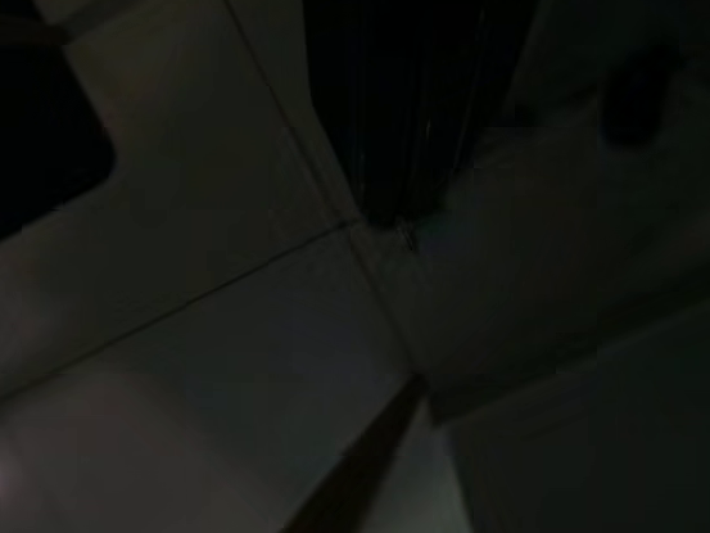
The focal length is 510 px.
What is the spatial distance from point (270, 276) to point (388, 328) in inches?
7.13

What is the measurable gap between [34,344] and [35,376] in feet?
0.165

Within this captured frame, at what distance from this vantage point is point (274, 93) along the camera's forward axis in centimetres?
69.0

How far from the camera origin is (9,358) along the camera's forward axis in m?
0.777

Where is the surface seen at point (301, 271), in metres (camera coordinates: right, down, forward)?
(-0.075, 0.007, 0.713)

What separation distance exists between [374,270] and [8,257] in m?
0.563

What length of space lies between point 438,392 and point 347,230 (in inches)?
10.10

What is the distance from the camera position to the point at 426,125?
0.078 m

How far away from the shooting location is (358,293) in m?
0.705

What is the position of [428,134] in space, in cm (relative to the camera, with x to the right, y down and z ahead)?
(1.1, -2.0, 7.9)

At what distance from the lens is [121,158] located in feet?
2.389

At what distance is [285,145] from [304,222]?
107 millimetres

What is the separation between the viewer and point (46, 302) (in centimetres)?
77.3

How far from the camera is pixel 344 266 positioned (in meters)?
0.704

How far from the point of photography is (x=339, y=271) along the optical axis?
2.316 feet

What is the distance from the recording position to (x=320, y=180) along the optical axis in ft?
2.283

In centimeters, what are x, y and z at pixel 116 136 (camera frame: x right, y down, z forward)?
(-34.0, -18.5, 72.2)
